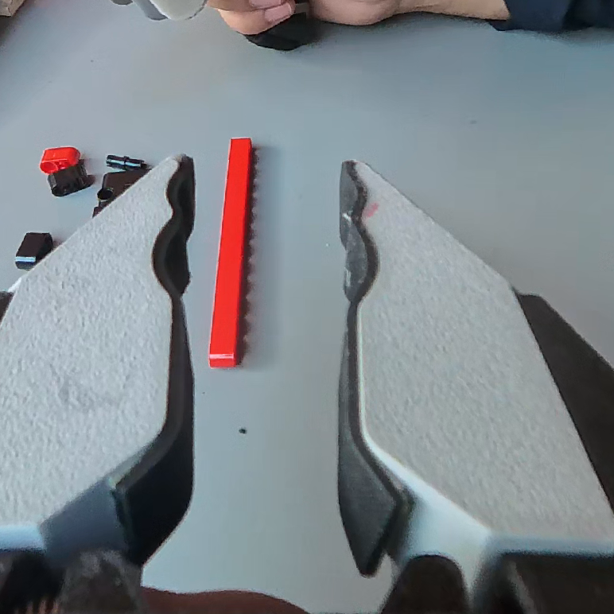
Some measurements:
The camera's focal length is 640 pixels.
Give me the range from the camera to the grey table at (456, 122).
roughly 264 mm
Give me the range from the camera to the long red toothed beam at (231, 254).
roughly 220 mm
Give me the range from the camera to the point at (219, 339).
roughly 201 mm
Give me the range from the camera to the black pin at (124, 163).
roughly 251 mm
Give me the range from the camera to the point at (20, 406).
roughly 77 mm
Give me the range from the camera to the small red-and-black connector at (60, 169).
roughly 246 mm
